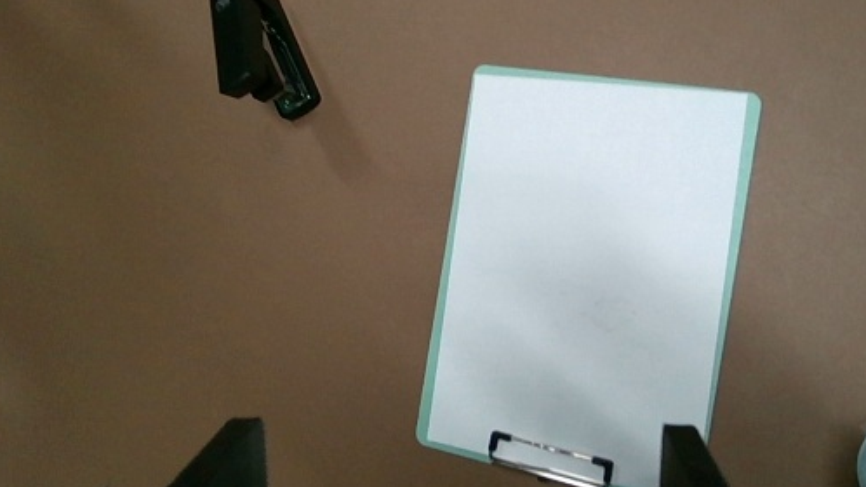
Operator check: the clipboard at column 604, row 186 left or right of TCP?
right
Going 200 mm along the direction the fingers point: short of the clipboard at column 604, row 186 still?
yes
